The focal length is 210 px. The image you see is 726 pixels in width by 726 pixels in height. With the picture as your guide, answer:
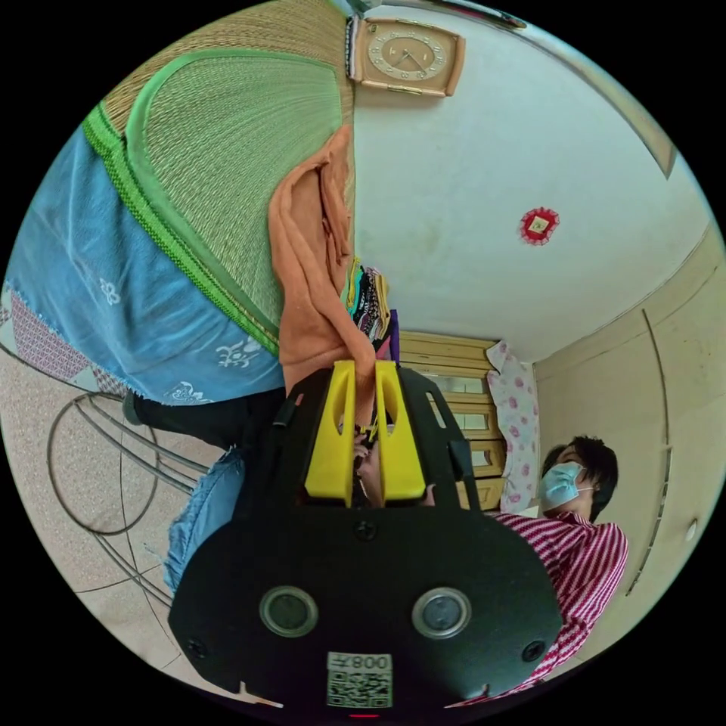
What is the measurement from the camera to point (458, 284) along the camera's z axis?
4.487ft

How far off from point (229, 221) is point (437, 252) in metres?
1.27

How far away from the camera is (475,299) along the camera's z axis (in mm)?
1497

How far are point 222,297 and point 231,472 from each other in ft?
0.73

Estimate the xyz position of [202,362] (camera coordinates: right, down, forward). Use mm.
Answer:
(-188, -10, 200)

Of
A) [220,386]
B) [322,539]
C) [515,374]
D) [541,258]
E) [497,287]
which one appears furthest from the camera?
[515,374]

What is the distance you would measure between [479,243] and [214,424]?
1423mm

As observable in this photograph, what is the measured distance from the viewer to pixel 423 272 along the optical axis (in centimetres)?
130.5

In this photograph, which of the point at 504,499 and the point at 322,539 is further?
the point at 504,499

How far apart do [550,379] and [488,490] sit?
5.556 ft

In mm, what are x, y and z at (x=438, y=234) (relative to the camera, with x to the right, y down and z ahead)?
(395, -753, 1002)

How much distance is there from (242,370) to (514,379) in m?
2.34

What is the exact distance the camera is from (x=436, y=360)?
1960mm

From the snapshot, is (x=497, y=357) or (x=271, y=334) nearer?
(x=271, y=334)

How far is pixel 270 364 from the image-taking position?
27.3cm

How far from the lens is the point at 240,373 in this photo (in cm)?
25.6

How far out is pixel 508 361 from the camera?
194.0 centimetres

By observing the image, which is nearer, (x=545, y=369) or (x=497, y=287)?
(x=497, y=287)

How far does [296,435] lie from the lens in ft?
0.26

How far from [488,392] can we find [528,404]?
51.3 cm

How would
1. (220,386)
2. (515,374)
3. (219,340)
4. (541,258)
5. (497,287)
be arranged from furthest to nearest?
(515,374) > (497,287) > (541,258) > (220,386) > (219,340)

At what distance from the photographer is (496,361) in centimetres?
190.1

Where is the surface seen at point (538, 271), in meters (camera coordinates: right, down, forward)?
(1.176, -0.680, 1.088)
